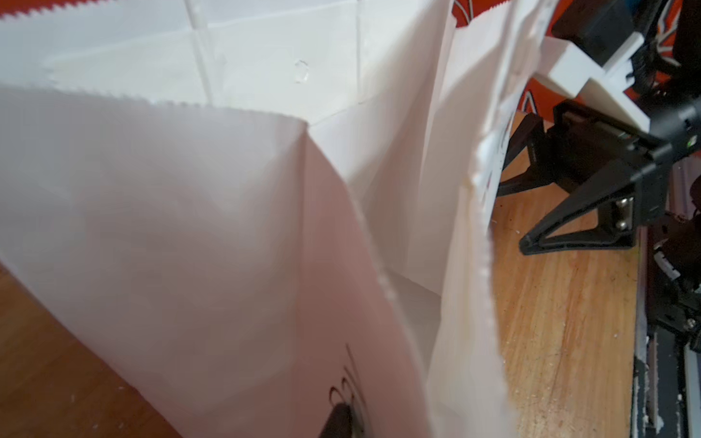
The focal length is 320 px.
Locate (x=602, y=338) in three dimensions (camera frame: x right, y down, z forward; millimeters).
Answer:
(268, 118, 312)

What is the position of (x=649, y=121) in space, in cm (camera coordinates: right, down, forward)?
(20.0, -6.1, 19.8)

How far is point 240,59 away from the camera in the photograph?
0.116 meters

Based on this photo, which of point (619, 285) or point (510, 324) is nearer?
point (510, 324)

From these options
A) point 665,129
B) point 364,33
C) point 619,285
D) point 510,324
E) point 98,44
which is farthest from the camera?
point 619,285

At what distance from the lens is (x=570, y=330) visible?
31.6 centimetres

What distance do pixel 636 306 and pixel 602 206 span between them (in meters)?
0.222

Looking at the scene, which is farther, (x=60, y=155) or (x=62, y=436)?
(x=62, y=436)

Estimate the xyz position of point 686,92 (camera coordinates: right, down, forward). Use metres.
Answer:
(0.227, -0.080, 0.199)

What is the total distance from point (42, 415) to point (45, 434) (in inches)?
0.61

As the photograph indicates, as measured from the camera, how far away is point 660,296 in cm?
33.9

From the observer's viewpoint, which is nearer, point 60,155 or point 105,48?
point 60,155

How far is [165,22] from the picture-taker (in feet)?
0.371

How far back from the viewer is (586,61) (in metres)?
0.188

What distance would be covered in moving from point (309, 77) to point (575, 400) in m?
0.336

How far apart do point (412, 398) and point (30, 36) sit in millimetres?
121

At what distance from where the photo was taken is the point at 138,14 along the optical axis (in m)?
0.108

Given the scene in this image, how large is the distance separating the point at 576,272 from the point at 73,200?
444mm

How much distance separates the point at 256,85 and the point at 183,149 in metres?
0.059

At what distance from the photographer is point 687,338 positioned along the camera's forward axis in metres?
0.310

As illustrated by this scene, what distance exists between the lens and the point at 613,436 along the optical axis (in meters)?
0.253

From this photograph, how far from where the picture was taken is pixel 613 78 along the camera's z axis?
0.196m

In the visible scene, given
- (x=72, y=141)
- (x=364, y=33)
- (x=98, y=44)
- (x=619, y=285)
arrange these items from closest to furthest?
(x=72, y=141), (x=98, y=44), (x=364, y=33), (x=619, y=285)
